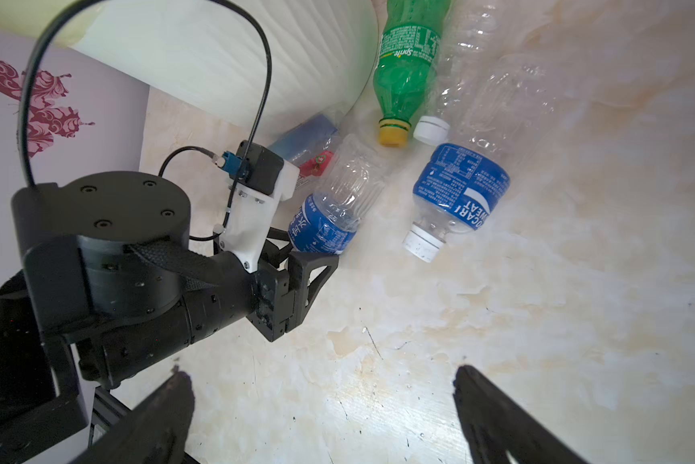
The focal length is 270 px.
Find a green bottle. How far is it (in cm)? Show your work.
Pixel: (416, 15)
Endpoints: (378, 62), (429, 74)
Apparent span = sqrt((429 - 378)**2 + (74 - 62)**2) = 52 px
Real span ~ 4.9 cm
Distance = focal length * real span / apparent span = 270 * 4.9 / 52 = 25.4 cm
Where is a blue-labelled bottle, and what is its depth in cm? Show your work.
Pixel: (464, 180)
Endpoints: (450, 135), (511, 178)
Apparent span = sqrt((511 - 450)**2 + (178 - 135)**2) = 75 px
Real span ~ 5.6 cm
Distance = focal length * real span / apparent span = 270 * 5.6 / 75 = 20.2 cm
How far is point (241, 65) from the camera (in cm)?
22.7
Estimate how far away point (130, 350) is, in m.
0.169
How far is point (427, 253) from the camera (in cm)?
23.3
